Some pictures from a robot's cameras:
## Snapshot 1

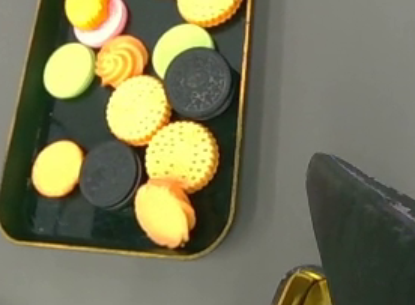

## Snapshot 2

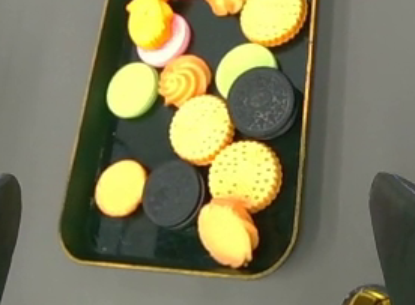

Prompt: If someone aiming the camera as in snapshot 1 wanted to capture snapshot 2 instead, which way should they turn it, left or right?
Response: Left.

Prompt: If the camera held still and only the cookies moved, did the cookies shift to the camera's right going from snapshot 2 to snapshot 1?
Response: No.

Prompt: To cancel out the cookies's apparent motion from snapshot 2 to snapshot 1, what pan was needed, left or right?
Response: Left.

